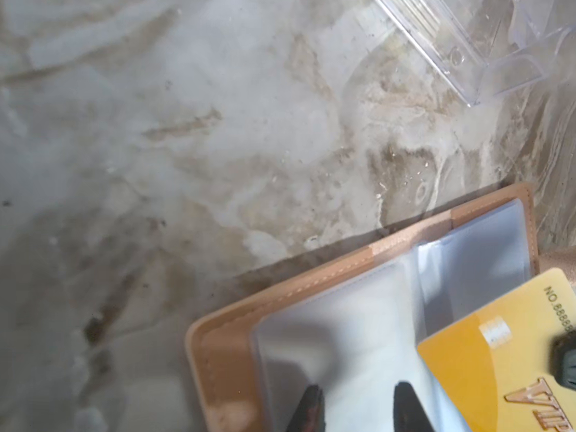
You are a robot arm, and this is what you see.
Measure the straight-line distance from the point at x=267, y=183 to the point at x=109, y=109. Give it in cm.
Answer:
4.0 centimeters.
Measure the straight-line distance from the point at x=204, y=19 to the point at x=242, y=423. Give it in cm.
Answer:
10.0 centimeters.
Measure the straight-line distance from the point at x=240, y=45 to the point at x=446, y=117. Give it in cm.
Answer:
8.4 centimeters.
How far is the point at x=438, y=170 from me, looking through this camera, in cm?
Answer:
13.2 centimeters.
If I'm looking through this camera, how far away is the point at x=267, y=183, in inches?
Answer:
4.1 inches.
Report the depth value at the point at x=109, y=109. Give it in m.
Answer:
0.088 meters.
